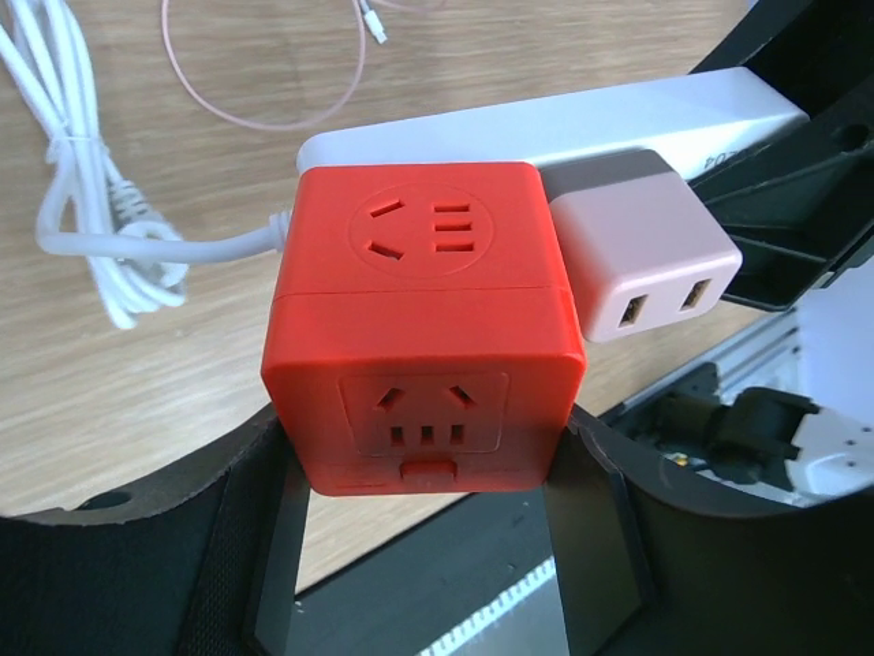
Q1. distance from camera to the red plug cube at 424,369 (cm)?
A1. 9.5 centimetres

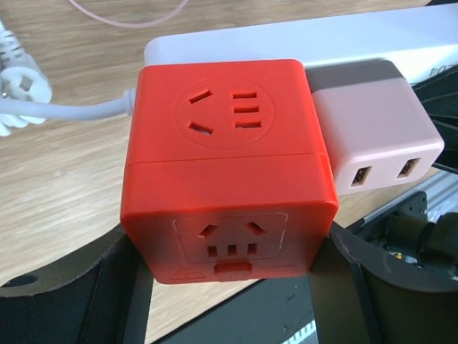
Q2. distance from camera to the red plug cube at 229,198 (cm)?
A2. 9.2 centimetres

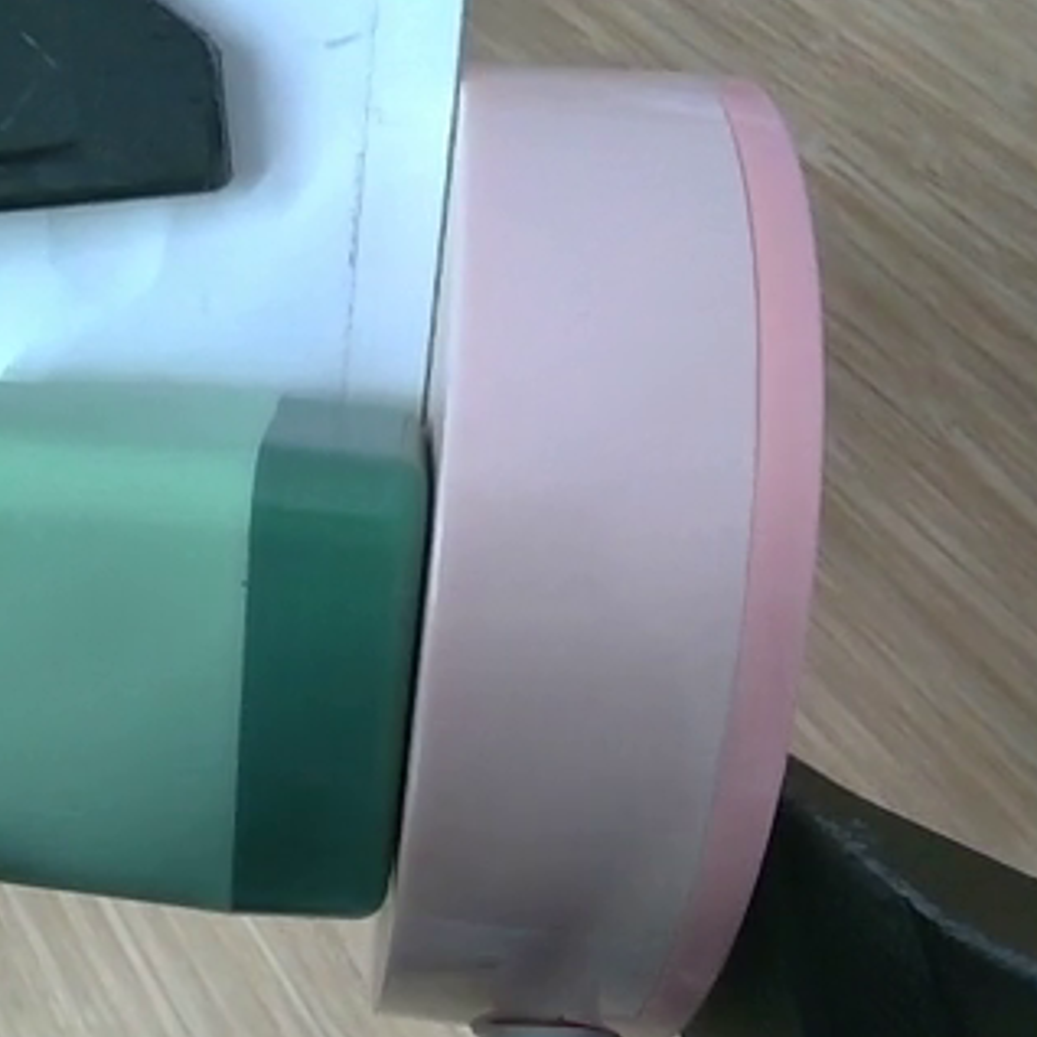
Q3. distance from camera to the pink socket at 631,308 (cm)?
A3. 9.7 centimetres

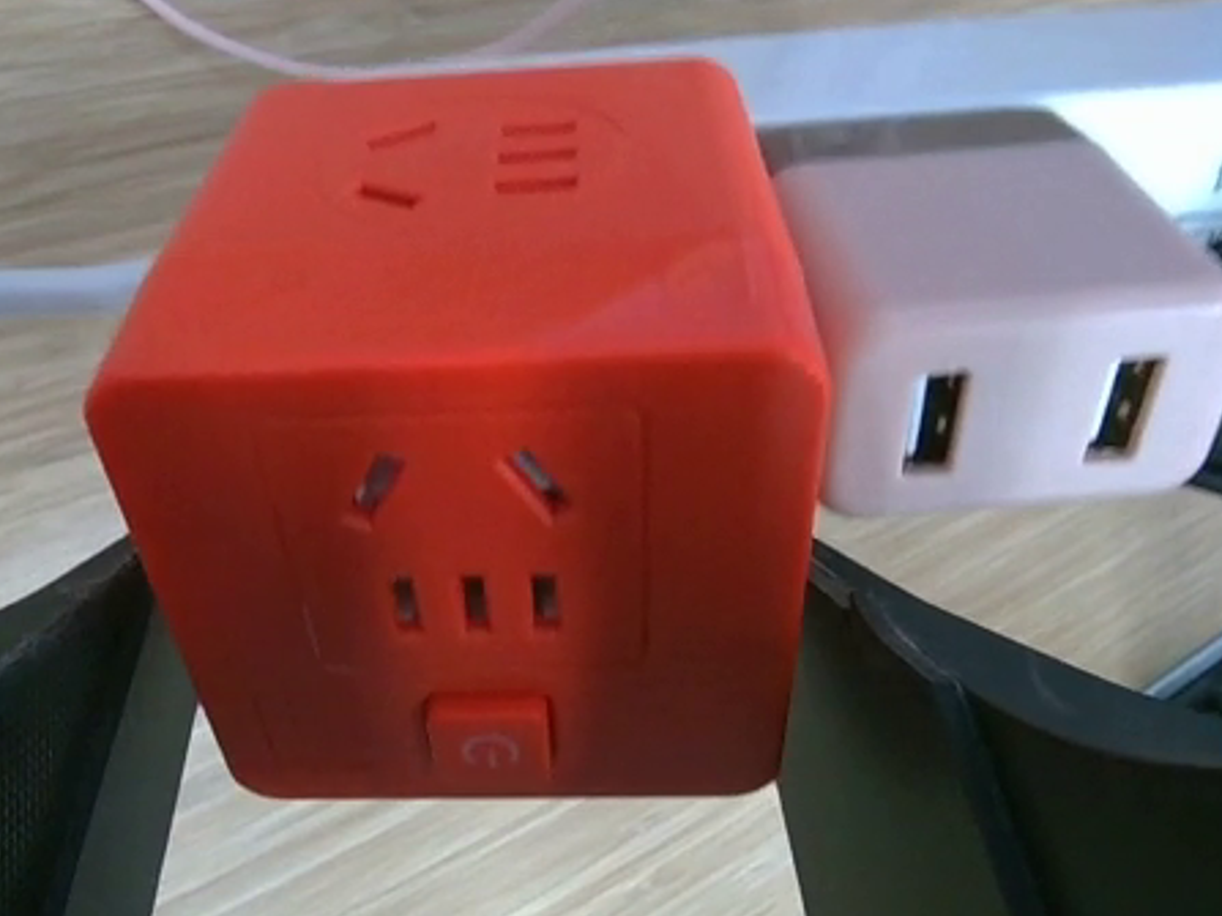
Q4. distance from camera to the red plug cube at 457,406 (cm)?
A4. 8.0 centimetres

